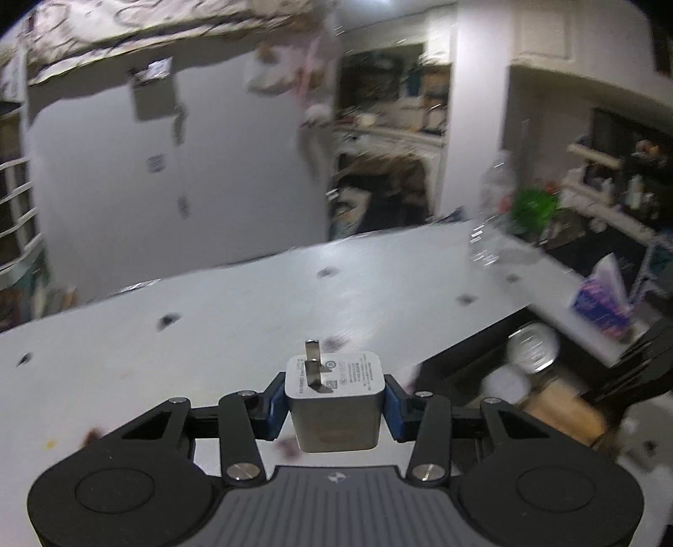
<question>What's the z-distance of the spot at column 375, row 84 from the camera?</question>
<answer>Roughly 277.9 centimetres from the viewpoint.</answer>
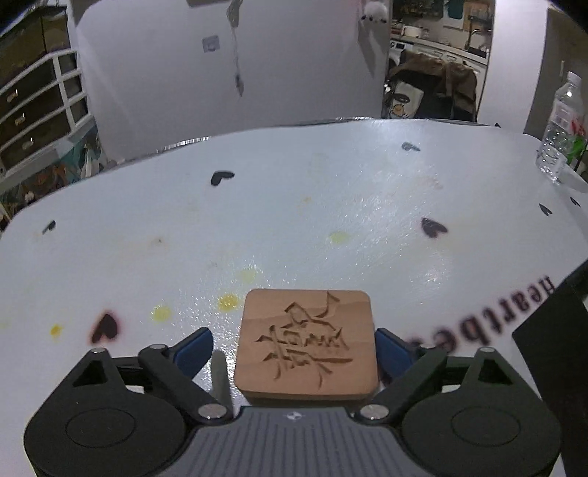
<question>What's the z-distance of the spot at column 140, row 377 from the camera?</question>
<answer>Roughly 8.4 centimetres from the viewpoint.</answer>
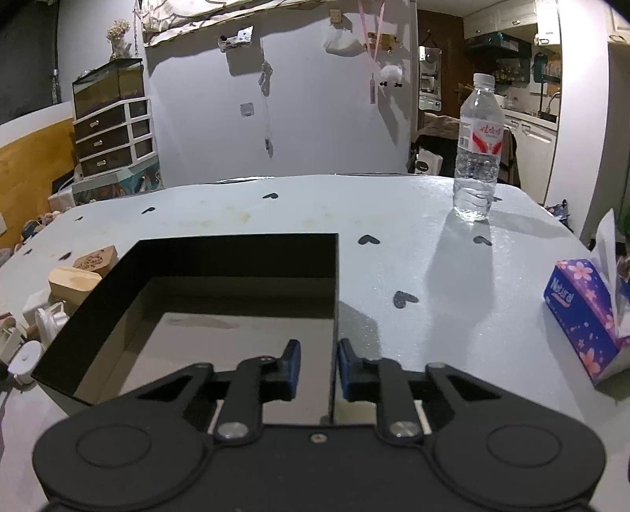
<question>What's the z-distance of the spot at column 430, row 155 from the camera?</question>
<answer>Roughly 103.9 centimetres from the viewpoint.</answer>
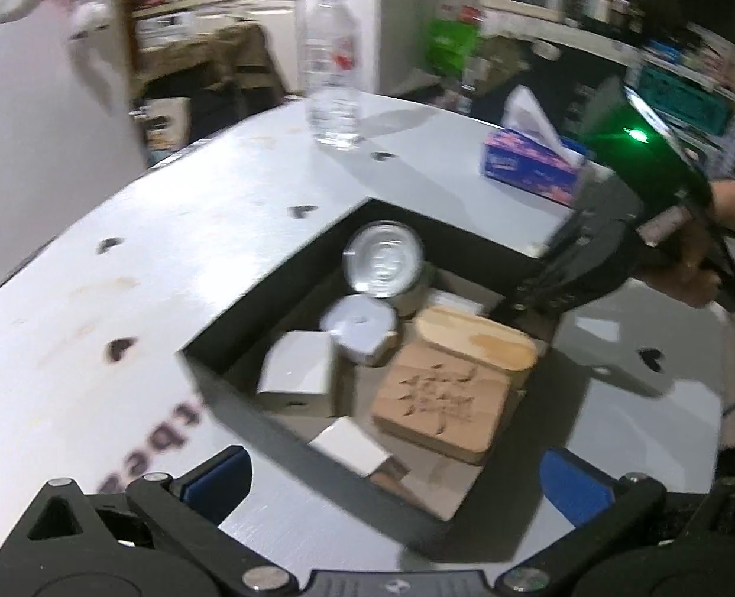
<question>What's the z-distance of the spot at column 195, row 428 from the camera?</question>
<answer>Roughly 27.8 centimetres from the viewpoint.</answer>
